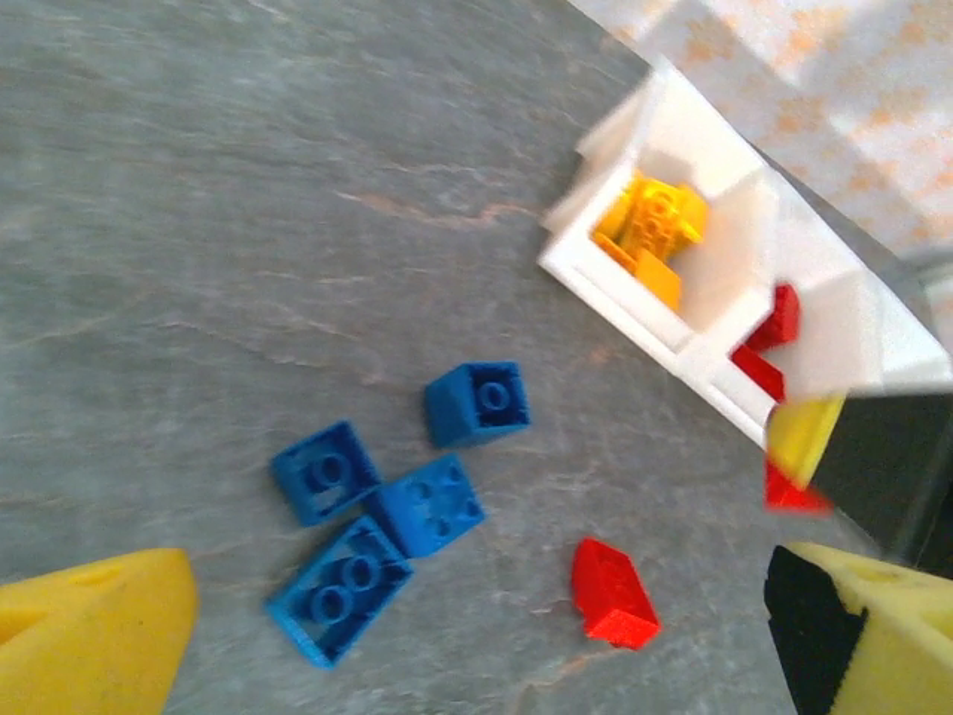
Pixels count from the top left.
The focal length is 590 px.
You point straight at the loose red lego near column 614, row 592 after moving 0.067 metres right and 0.154 metres down.
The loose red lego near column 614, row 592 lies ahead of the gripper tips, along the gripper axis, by 0.138 metres.
